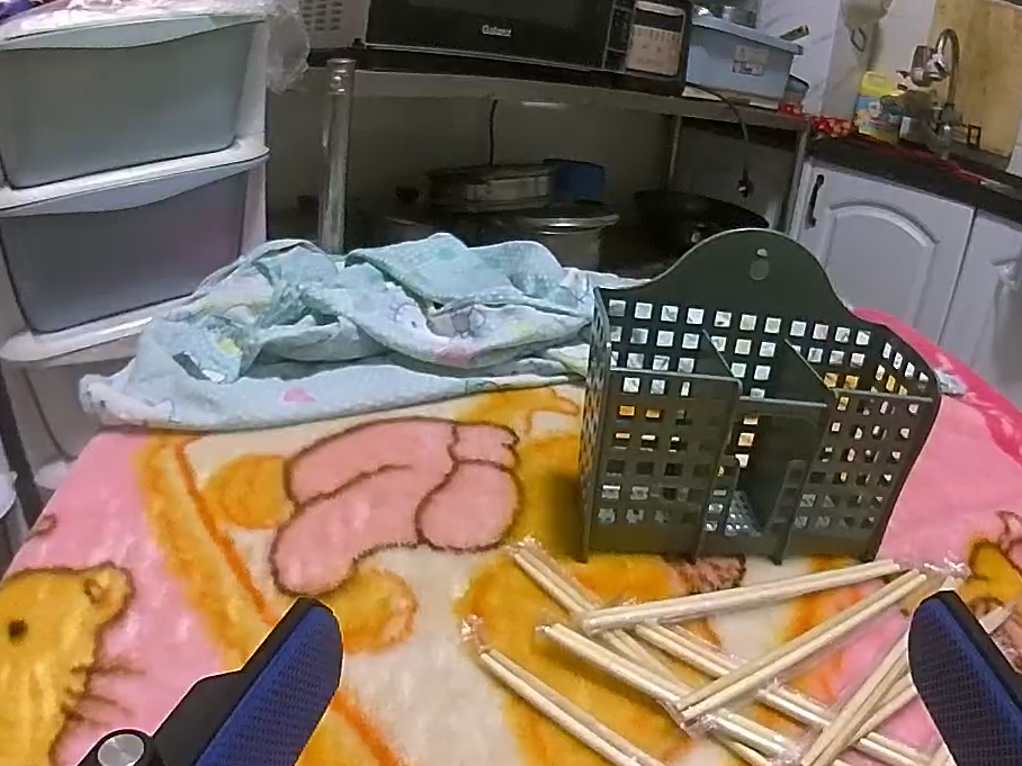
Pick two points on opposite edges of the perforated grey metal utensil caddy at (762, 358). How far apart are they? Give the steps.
Actual span ≈ 17.5 cm
Edge pixels: (754, 554), (768, 231)
Span in the image = sqrt((768 - 754)^2 + (554 - 231)^2) = 323 px
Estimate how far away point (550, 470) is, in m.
0.418
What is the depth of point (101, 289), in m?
0.587
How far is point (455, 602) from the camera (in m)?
0.309
